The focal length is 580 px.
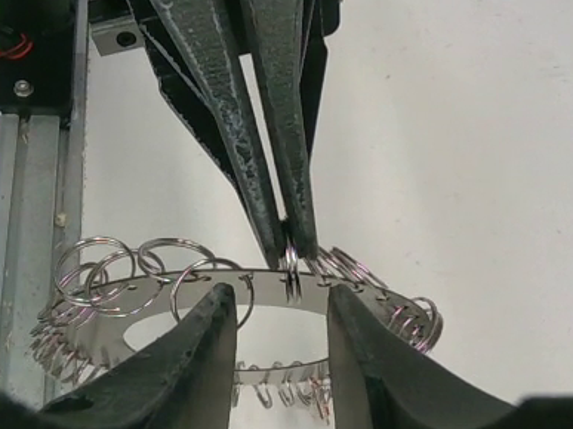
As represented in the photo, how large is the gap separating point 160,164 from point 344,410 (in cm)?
36.5

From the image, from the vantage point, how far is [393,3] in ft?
1.987

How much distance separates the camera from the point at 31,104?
44.4 centimetres

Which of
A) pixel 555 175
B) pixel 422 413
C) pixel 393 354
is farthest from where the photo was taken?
pixel 555 175

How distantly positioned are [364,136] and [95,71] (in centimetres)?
23.4

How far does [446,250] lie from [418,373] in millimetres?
393

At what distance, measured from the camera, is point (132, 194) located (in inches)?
16.93

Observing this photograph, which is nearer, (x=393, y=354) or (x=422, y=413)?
(x=422, y=413)

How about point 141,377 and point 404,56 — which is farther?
point 404,56

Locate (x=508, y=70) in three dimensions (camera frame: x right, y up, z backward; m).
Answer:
(0.229, 0.149, -0.594)

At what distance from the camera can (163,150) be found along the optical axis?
17.90 inches

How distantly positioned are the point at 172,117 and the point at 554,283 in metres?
0.342

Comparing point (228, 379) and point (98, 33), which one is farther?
point (98, 33)

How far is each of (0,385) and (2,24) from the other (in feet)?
0.935

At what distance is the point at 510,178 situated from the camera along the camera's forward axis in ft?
1.702

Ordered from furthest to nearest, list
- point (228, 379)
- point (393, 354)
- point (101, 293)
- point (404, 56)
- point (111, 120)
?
point (404, 56), point (111, 120), point (101, 293), point (228, 379), point (393, 354)

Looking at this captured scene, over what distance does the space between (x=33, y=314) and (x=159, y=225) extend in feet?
0.341

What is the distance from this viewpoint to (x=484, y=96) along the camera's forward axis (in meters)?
0.566

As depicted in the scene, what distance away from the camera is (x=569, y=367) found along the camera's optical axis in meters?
0.435

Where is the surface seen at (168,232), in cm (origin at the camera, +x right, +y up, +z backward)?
(-8.6, -1.4, -42.0)

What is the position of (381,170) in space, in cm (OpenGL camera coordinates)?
(8.1, 3.7, -49.3)

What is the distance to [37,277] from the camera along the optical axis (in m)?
0.387

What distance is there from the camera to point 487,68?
58.7cm
